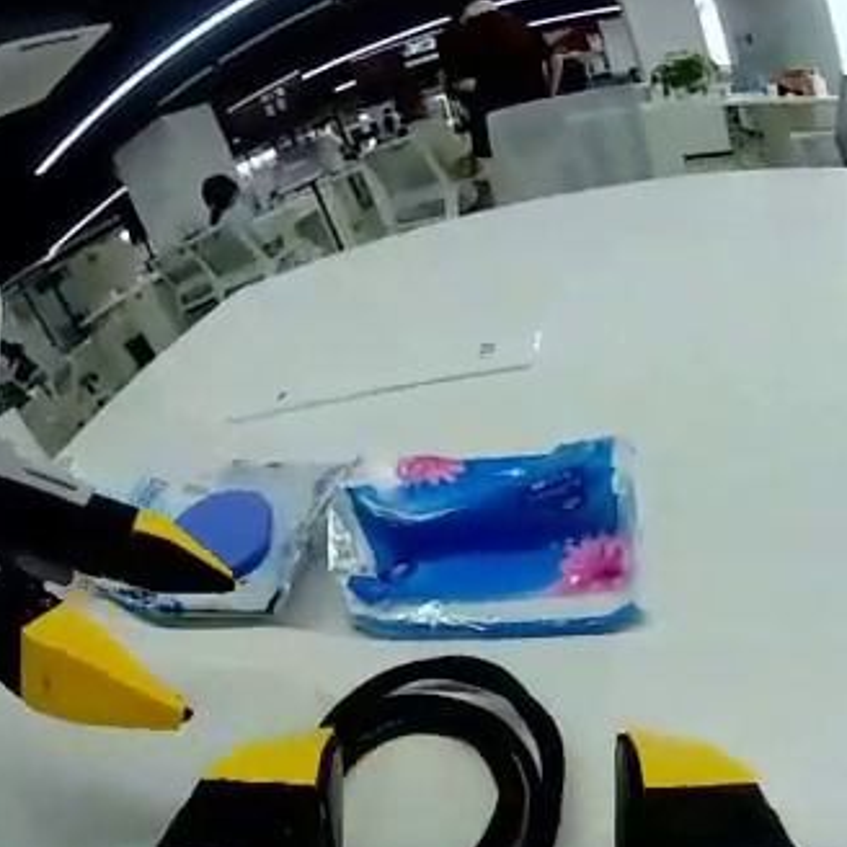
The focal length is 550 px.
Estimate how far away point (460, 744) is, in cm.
18.0
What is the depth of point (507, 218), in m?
0.767
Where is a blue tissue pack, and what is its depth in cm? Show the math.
Location: (517, 546)
Endpoints: (329, 554), (635, 532)
Span in pixels = √((635 − 329)² + (554 − 532)²) = 307 px
Physical span ≈ 13.6 cm
Distance from the camera = focal length × physical span ÷ span in pixels = 550 × 13.6 ÷ 307 = 24.4 cm
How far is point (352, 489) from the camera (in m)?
0.257
